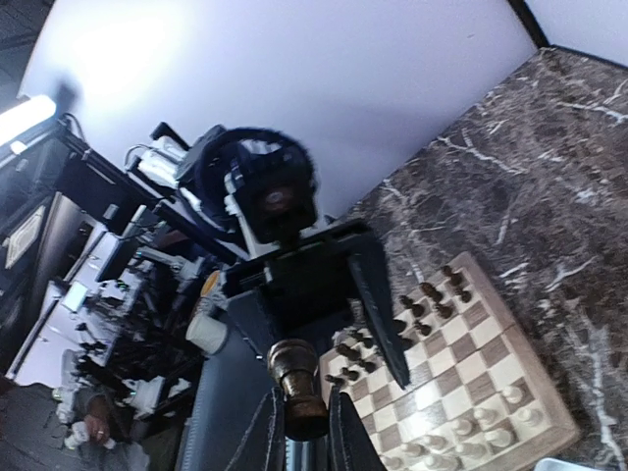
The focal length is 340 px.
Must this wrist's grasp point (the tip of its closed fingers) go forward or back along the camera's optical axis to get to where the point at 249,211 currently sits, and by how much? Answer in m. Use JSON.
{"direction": "forward", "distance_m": 0.063}

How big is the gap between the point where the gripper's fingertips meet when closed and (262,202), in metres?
0.093

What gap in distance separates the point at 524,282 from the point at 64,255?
4873mm

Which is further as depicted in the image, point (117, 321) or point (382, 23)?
point (117, 321)

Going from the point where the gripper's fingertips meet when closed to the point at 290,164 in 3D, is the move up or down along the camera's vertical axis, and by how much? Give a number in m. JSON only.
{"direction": "up", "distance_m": 0.083}

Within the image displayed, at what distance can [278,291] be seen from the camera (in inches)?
8.08

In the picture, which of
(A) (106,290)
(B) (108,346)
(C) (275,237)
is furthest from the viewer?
(A) (106,290)

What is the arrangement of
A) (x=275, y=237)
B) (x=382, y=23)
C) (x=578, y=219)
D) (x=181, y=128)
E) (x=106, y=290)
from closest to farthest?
(x=275, y=237) → (x=578, y=219) → (x=382, y=23) → (x=181, y=128) → (x=106, y=290)

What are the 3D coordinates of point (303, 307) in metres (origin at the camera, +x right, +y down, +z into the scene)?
(-0.001, 0.047, 0.217)

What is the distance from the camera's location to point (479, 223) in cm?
46.5

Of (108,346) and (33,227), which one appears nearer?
(108,346)

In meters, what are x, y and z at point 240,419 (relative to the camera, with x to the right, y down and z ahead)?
(-0.132, 0.377, 0.614)

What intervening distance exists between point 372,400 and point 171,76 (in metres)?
0.746

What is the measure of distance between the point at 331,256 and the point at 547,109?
54.3 cm

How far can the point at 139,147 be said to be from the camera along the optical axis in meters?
0.444

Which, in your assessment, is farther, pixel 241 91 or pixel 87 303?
pixel 87 303

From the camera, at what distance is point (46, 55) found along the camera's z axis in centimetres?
59.5

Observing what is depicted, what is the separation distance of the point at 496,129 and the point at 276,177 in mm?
582

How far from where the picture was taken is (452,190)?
55.6cm

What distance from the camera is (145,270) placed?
3.440m

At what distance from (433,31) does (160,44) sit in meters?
0.601

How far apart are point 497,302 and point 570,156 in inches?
10.16

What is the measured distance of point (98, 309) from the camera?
2997mm

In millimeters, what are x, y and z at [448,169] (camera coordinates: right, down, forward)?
(277, -129, 600)

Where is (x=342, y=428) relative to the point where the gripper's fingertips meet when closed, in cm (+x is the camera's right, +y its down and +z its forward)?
(0.9, -0.6, -2.2)

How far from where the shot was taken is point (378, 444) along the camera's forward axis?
344 mm

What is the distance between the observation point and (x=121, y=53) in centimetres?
62.0
